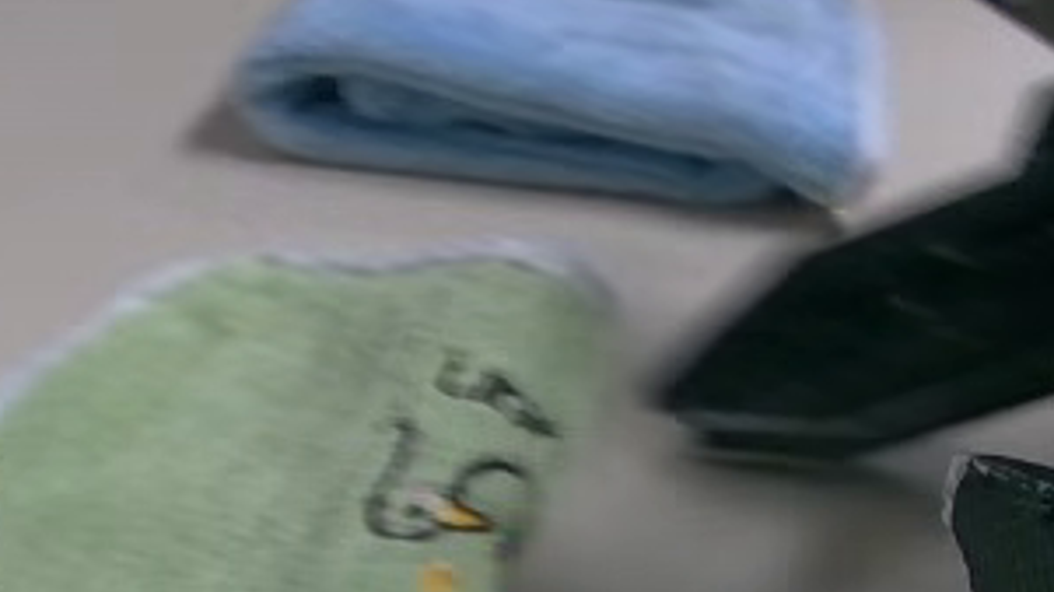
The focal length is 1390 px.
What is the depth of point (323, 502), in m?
0.26
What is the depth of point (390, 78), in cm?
36.6
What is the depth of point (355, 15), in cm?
37.4
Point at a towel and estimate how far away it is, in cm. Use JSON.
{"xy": [505, 47], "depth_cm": 36.3}
